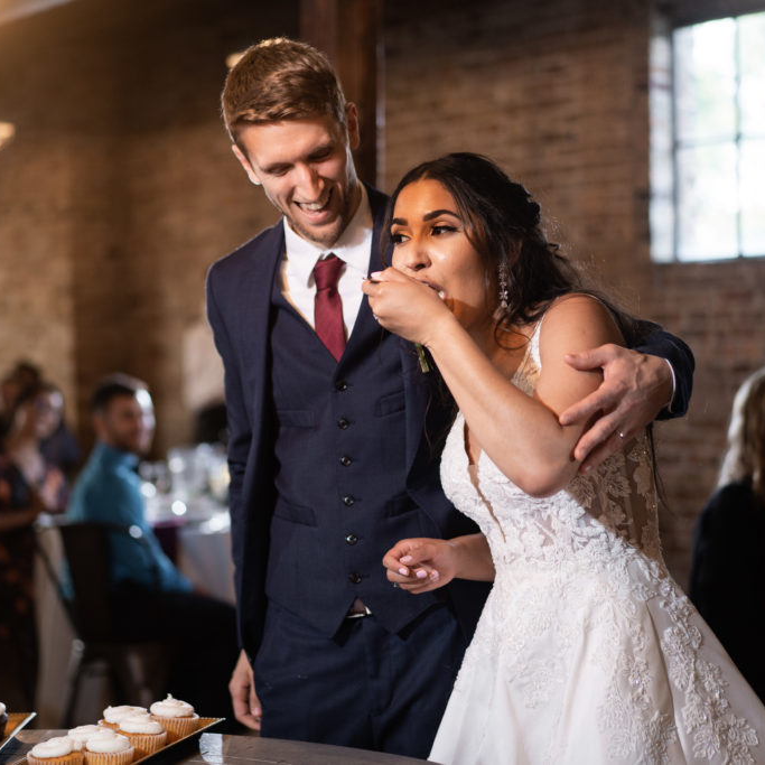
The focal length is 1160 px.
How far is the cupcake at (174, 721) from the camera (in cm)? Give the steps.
Edge pixels: (163, 699), (188, 735)
Real size ≈ 6.1 cm
Size in the image = √((188 − 163)² + (735 − 699)²) = 44 px
Depth = focal length × real size ÷ size in the image = 1160 × 6.1 ÷ 44 = 160.8 cm
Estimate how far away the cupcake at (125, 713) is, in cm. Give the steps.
Edge pixels: (100, 725), (140, 706)
Real size ≈ 6.2 cm
Size in the image = √((140 − 100)² + (725 − 706)²) = 44 px
Depth = focal length × real size ÷ size in the image = 1160 × 6.2 ÷ 44 = 163.5 cm
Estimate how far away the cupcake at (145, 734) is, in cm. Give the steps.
Edge pixels: (130, 716), (154, 753)
Real size ≈ 6.0 cm
Size in the image = √((154 − 130)² + (753 − 716)²) = 44 px
Depth = focal length × real size ÷ size in the image = 1160 × 6.0 ÷ 44 = 158.2 cm
